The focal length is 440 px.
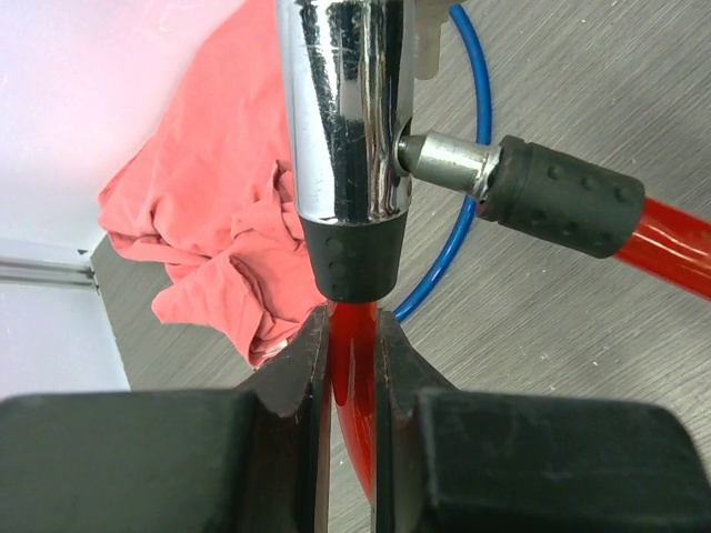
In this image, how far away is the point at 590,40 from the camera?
0.328 m

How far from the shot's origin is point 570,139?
1.075 ft

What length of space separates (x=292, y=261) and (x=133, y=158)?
1.157ft

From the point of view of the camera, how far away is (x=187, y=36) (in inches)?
21.19

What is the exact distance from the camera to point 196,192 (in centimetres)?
52.3

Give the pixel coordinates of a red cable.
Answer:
(353,389)

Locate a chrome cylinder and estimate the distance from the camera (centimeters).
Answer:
(339, 123), 7.9 centimeters

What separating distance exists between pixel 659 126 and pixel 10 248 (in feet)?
2.642

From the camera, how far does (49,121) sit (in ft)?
1.754

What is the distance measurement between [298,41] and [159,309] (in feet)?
1.632

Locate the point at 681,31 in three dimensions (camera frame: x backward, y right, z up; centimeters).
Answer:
(-29.7, 22.4, 16.3)

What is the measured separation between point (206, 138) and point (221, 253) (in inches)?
7.39

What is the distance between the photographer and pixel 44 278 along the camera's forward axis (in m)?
0.686

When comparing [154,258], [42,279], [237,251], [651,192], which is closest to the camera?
[651,192]

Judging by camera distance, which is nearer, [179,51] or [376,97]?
[376,97]

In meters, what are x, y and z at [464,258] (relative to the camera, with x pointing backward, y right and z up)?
(-0.363, 0.091, 0.009)

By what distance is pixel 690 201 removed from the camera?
28.3cm

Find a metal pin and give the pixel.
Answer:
(444,161)

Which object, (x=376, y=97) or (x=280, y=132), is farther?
(x=280, y=132)

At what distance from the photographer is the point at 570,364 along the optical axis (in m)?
0.312
